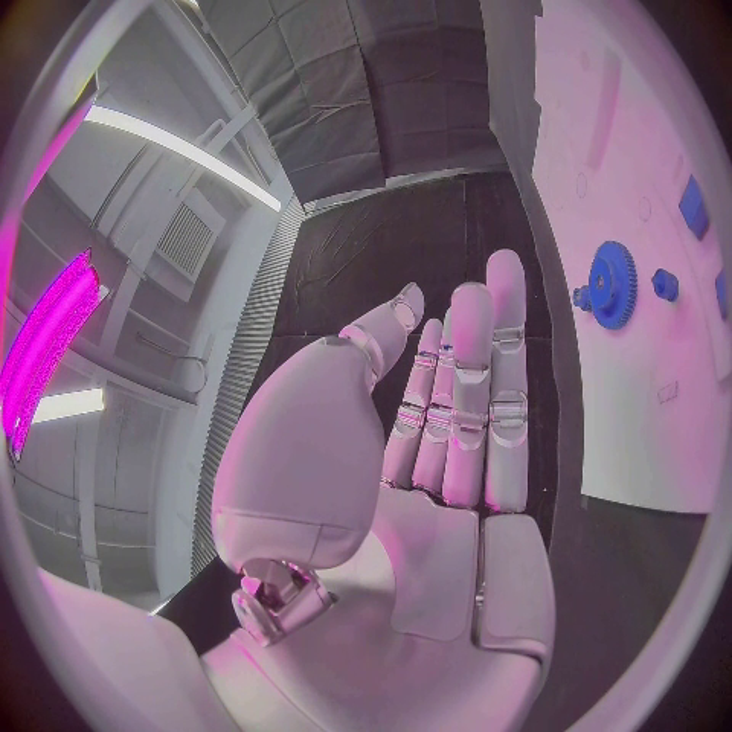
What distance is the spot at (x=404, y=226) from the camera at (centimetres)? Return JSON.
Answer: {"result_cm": 93.4}
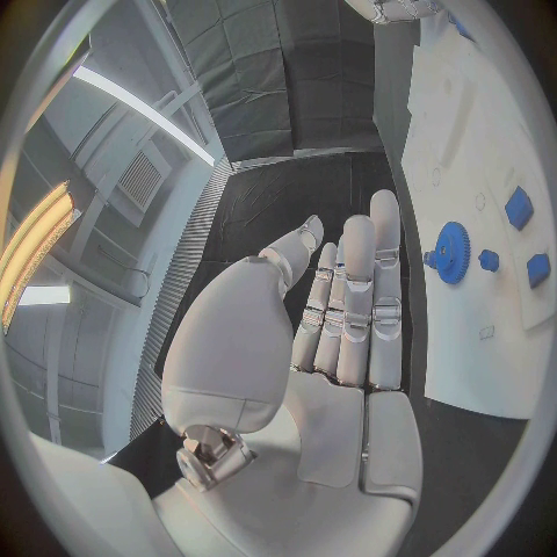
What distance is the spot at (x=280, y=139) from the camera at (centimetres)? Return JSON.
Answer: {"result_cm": 108.9}
